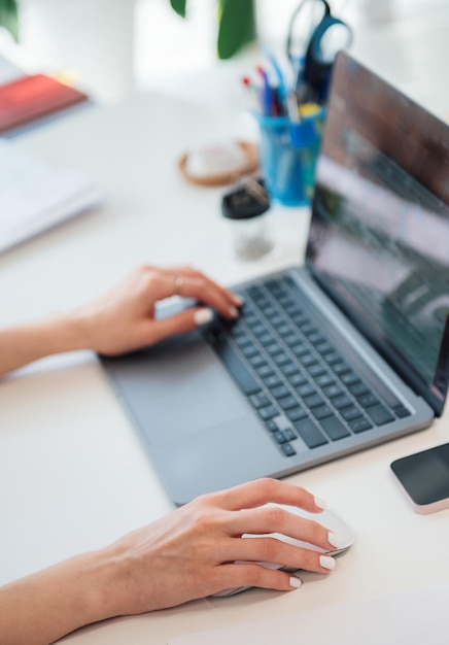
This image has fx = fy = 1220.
The estimate for the length of the blue pen holder is 90 millimetres.
The physical width of the white computer mouse comes out to 46 millimetres.
The estimated length of the white computer mouse is 113 millimetres.
In the depth comparison of the white computer mouse and the blue pen holder, the closer one is the white computer mouse.
